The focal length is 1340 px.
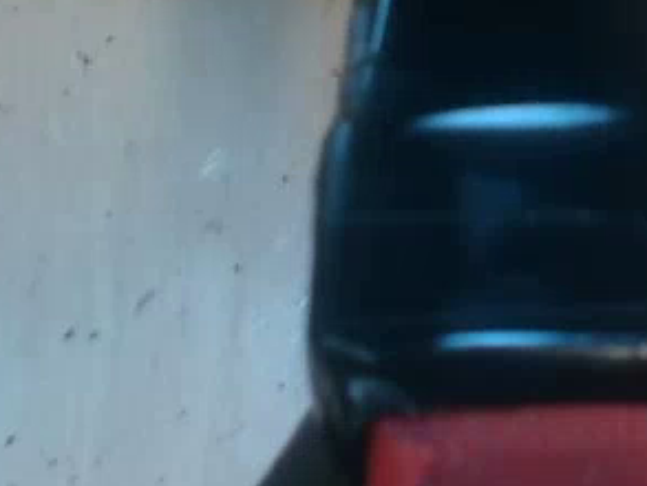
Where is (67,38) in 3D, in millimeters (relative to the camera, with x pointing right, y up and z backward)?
(-52, 42, -278)

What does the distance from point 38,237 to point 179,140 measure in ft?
0.109

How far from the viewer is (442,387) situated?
8.5 cm

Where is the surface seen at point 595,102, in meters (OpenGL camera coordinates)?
(0.019, 0.010, -0.091)

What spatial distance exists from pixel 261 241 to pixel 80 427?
48 mm

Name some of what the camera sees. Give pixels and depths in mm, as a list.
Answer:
- dark handle (524, 9): 95 mm

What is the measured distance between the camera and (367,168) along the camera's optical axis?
0.301 ft

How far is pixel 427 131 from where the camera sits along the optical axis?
3.61 inches

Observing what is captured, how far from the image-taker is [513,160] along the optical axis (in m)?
0.090

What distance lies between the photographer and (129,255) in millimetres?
267

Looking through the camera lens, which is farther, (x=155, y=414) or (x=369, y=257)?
(x=155, y=414)

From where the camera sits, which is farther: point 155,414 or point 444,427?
point 155,414

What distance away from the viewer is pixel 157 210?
0.882 feet

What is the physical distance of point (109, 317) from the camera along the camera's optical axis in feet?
0.871

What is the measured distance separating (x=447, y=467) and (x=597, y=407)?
10 mm

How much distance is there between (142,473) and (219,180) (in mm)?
58

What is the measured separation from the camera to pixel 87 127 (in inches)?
10.78
